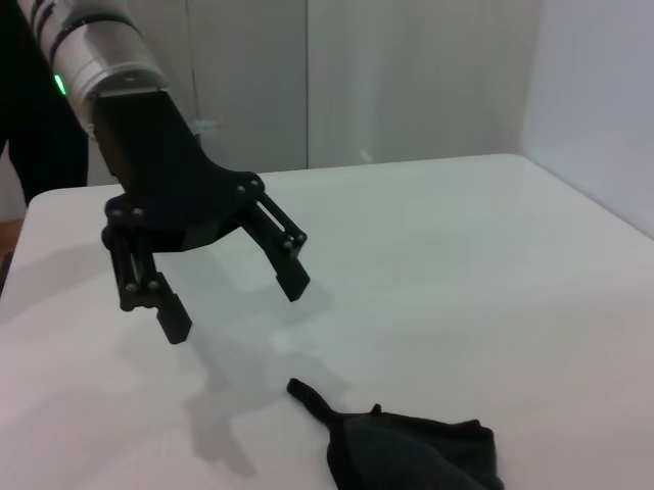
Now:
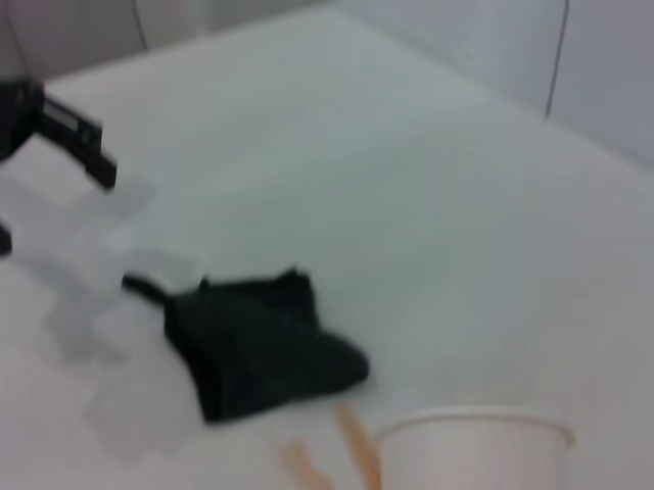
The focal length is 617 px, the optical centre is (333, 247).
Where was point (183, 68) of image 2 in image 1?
[369, 185]
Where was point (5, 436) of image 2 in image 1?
out of view
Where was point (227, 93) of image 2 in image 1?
[409, 216]
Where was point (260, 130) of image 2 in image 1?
[439, 259]
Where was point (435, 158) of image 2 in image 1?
[637, 331]
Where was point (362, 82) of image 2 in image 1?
[551, 232]
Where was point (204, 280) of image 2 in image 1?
[376, 409]
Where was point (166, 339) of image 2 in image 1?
[325, 464]
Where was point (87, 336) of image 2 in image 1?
[243, 438]
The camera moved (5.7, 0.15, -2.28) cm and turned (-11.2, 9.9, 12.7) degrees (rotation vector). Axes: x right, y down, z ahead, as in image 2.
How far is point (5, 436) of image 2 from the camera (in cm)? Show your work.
In image 1: out of view, so can't triangulate
Estimated depth ≈ 34.3 cm
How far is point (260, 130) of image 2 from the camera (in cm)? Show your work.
In image 1: (439, 259)
Lens distortion: small
Corrected for the turn = (439, 259) rotated by (11.2, -9.9, -12.7) degrees = (319, 127)
Parallax in x = 319 - 260 = 59 px
Pixels from centre = 319 - 333 = -14 px
Depth = (focal length · move right - pixels from centre · move ahead) / parallax = (617 · 5.7 - (-14) · (-2.28)) / 59 = (3516.9 - 31.92) / 59 = 3484.98 / 59 = 59.1 cm
